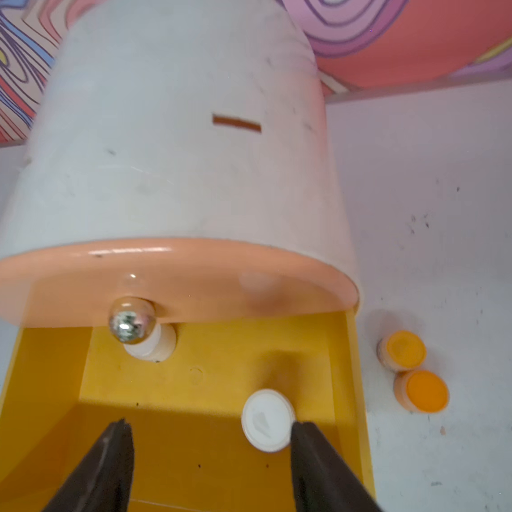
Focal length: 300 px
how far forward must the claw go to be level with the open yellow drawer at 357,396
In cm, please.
5.0 cm

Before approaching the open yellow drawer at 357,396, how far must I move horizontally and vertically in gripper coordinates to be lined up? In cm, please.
Right: 7.2 cm and down: 3.7 cm

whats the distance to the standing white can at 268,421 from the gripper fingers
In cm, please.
11.5 cm

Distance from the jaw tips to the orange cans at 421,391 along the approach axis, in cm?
12.5 cm

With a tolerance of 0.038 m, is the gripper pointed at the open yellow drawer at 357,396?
No

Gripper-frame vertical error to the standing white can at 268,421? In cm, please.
Down: 8.3 cm

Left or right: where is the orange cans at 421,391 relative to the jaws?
Right

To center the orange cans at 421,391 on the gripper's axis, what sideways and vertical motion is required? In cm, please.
Right: 17.4 cm and down: 11.4 cm

